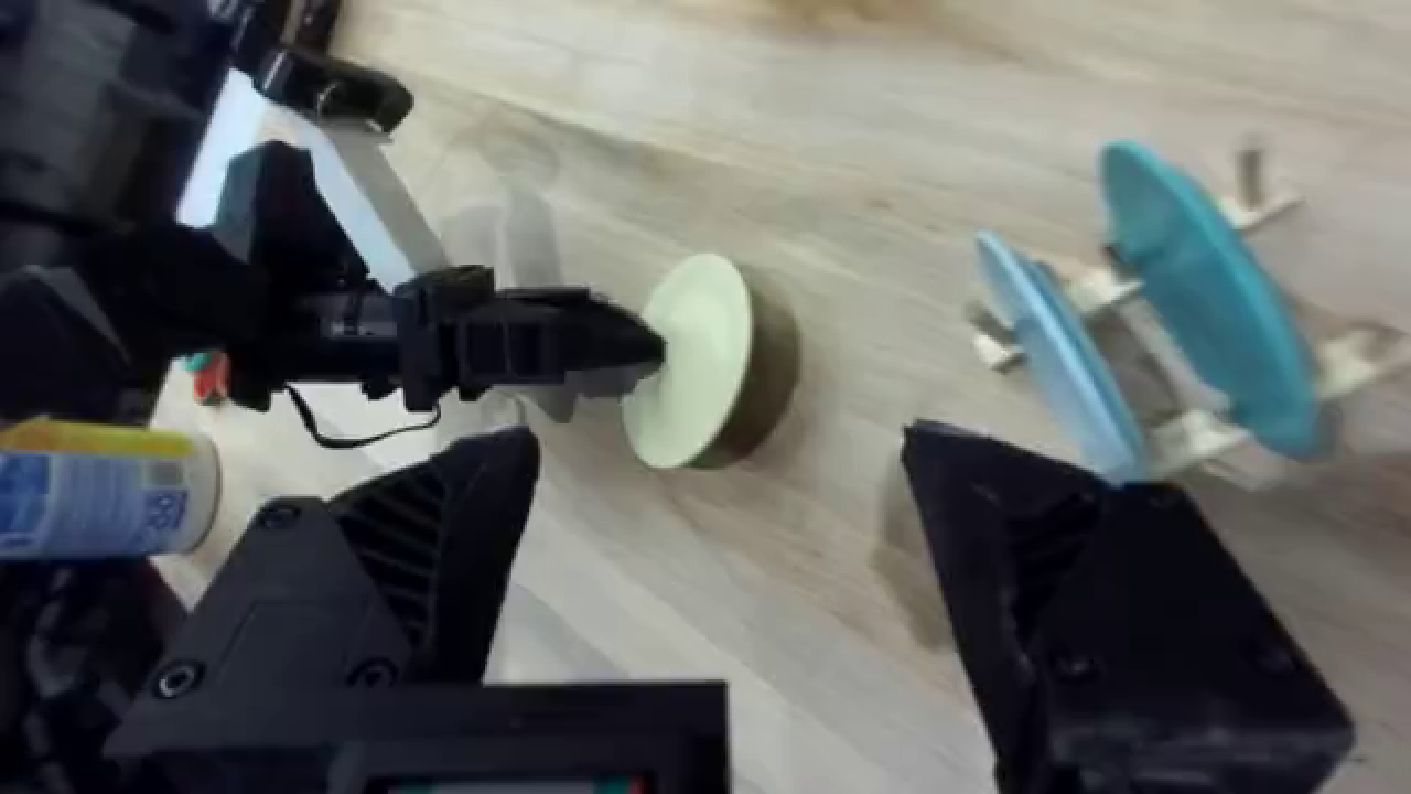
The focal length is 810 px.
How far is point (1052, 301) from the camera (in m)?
0.240
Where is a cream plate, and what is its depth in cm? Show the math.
Position in the image: (677, 406)
Edges: (668, 465), (713, 254)
Apparent size = sqrt((713 - 668)**2 + (465 - 254)**2) = 216 px
Actual size ~ 11.2 cm
Distance from the camera = focal length * actual size / apparent size = 810 * 11.2 / 216 = 42.0 cm
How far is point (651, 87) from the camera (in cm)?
49.6
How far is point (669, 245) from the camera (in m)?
0.471
